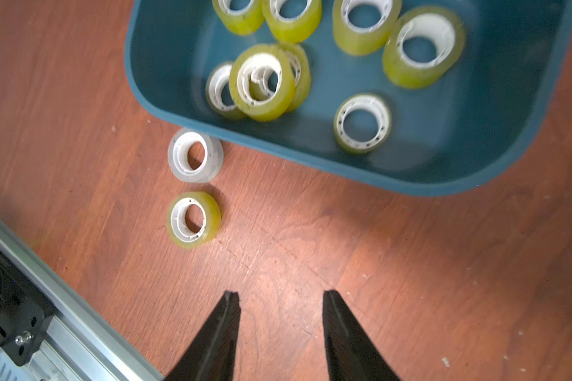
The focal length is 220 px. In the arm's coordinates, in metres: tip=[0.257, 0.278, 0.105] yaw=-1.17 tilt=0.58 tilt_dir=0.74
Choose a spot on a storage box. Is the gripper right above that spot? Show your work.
Storage box: pixel (423, 185)
Spot straight below the gripper: (310, 253)
Offset right in the image ~ 0.063 m
Offset up in the image ~ 0.049 m
Image right, in the arm's axes = (cos(yaw), sin(yaw)) = (cos(-1.17), sin(-1.17)) = (0.390, -0.921)
Image up, in the arm's axes = (-sin(yaw), cos(yaw)) = (0.921, 0.390)
Move = offset right * image right + offset up * image up = 0.063 * (0.390, -0.921) + 0.049 * (0.921, 0.390) = (0.070, -0.039) m
New position = tip + move = (0.257, 0.278) + (0.070, -0.039) = (0.327, 0.239) m
Length of the move = sqrt(0.070**2 + (-0.039)**2) = 0.080 m
Lined up (within 0.02 m)? 0.080 >= 0.02, so no
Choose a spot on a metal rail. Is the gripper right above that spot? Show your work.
Metal rail: pixel (59, 327)
Spot straight below the gripper: (310, 253)
Offset right in the image ~ -0.276 m
Offset up in the image ~ -0.093 m
Image right, in the arm's axes = (cos(yaw), sin(yaw)) = (cos(-1.17), sin(-1.17)) = (0.390, -0.921)
Image up, in the arm's axes = (-sin(yaw), cos(yaw)) = (0.921, 0.390)
Move = offset right * image right + offset up * image up = -0.276 * (0.390, -0.921) + (-0.093) * (0.921, 0.390) = (-0.193, 0.218) m
New position = tip + move = (0.257, 0.278) + (-0.193, 0.218) = (0.064, 0.496) m
Length of the move = sqrt((-0.193)**2 + 0.218**2) = 0.291 m
Lined up (within 0.02 m)? 0.291 >= 0.02, so no
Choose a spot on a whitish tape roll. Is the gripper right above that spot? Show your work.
Whitish tape roll: pixel (195, 154)
Spot straight below the gripper: (310, 253)
Offset right in the image ~ -0.111 m
Offset up in the image ~ 0.081 m
Image right, in the arm's axes = (cos(yaw), sin(yaw)) = (cos(-1.17), sin(-1.17)) = (0.390, -0.921)
Image up, in the arm's axes = (-sin(yaw), cos(yaw)) = (0.921, 0.390)
Move = offset right * image right + offset up * image up = -0.111 * (0.390, -0.921) + 0.081 * (0.921, 0.390) = (0.031, 0.134) m
New position = tip + move = (0.257, 0.278) + (0.031, 0.134) = (0.288, 0.412) m
Length of the move = sqrt(0.031**2 + 0.134**2) = 0.138 m
Lined up (within 0.02 m)? 0.138 >= 0.02, so no
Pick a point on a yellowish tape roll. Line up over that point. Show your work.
Yellowish tape roll: pixel (194, 219)
Spot straight below the gripper: (310, 253)
Offset right in the image ~ -0.111 m
Offset up in the image ~ 0.022 m
Image right, in the arm's axes = (cos(yaw), sin(yaw)) = (cos(-1.17), sin(-1.17)) = (0.390, -0.921)
Image up, in the arm's axes = (-sin(yaw), cos(yaw)) = (0.921, 0.390)
Move = offset right * image right + offset up * image up = -0.111 * (0.390, -0.921) + 0.022 * (0.921, 0.390) = (-0.023, 0.111) m
New position = tip + move = (0.257, 0.278) + (-0.023, 0.111) = (0.234, 0.389) m
Length of the move = sqrt((-0.023)**2 + 0.111**2) = 0.113 m
Lined up before moving (within 0.02 m)? 0.113 >= 0.02, so no
